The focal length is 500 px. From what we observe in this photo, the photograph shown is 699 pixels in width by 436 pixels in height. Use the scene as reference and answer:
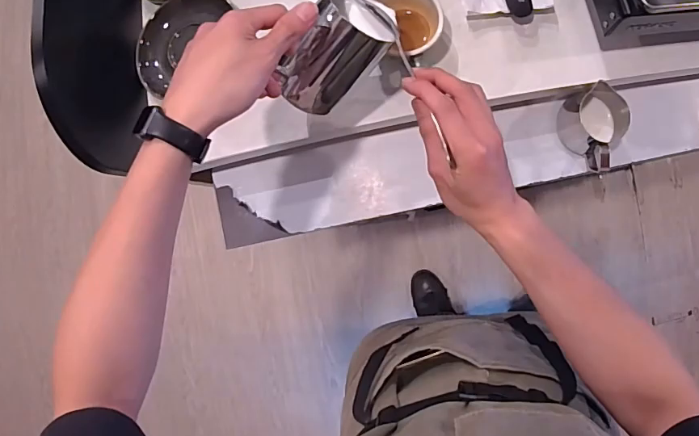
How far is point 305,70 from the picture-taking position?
0.460 metres

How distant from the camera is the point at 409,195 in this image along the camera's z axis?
648 mm

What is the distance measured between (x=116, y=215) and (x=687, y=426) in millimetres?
447

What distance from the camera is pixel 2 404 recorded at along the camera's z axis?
1.684 meters

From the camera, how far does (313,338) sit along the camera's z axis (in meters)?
1.477

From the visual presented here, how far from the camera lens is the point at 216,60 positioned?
0.337m

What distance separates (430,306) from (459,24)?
989 millimetres

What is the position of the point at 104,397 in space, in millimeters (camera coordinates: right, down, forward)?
(-178, 129, 311)

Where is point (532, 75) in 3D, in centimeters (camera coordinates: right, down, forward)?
(21.2, -16.7, 53.7)

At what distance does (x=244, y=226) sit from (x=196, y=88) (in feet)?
1.180

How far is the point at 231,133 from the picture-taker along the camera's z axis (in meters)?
0.609

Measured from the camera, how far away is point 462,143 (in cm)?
40.3

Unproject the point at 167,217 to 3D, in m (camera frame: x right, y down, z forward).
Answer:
(-0.131, 0.000, 0.340)

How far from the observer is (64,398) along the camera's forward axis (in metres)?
0.303

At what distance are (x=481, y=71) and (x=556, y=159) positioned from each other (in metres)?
0.160

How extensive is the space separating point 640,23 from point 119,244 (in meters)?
0.525

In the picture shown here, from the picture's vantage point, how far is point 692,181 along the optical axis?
129.2 centimetres

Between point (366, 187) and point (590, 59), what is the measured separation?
0.327m
